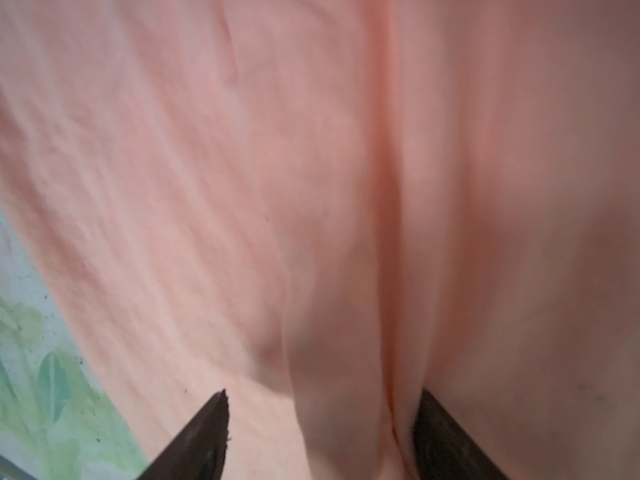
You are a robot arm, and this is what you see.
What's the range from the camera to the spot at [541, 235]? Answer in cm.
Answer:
7.7 centimetres.
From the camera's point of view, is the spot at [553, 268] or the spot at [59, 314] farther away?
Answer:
The spot at [59, 314].
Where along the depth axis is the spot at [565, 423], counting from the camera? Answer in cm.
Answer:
8.2 centimetres.
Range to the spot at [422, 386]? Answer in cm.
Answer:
9.1 centimetres.
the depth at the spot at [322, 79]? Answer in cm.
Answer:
8.1 centimetres.
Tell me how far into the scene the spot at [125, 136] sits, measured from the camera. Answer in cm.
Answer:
10.6 centimetres.
